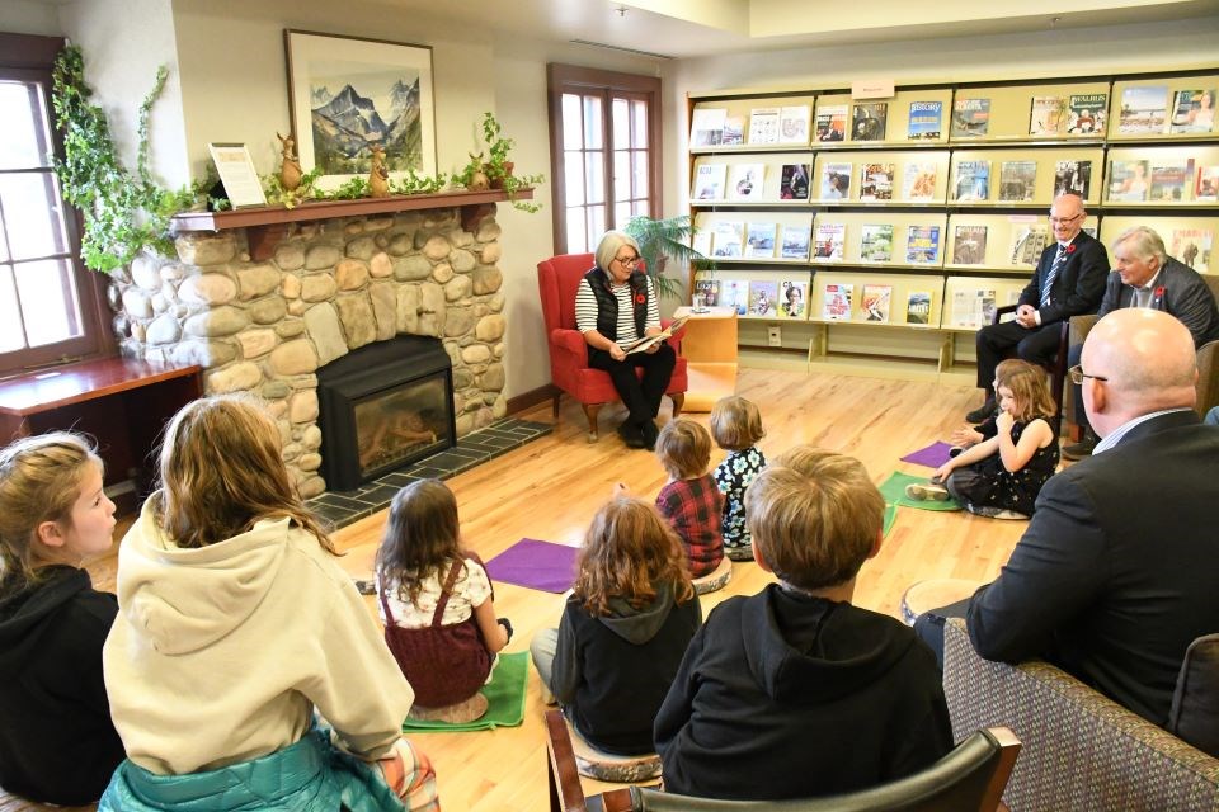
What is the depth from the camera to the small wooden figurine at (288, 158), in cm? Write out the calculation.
Opposite edges: (289, 135), (292, 190)
True size across the view ≈ 23.0 cm
Size in the image = √((292 - 289)² + (190 - 135)²) = 55 px
Focal length ≈ 930 px
Depth = focal length × true size / size in the image = 930 × 23.0 / 55 = 388.9 cm
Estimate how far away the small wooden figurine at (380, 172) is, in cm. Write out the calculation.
Opposite edges: (375, 147), (380, 197)
True size across the view ≈ 23.0 cm
Size in the image = √((380 - 375)² + (197 - 147)²) = 50 px
Depth = focal length × true size / size in the image = 930 × 23.0 / 50 = 427.8 cm
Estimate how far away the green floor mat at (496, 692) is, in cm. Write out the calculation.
Opposite edges: (404, 721), (526, 707)
True size across the view ≈ 35.6 cm
Size in the image = √((526 - 404)² + (721 - 707)²) = 123 px
Depth = focal length × true size / size in the image = 930 × 35.6 / 123 = 269.2 cm
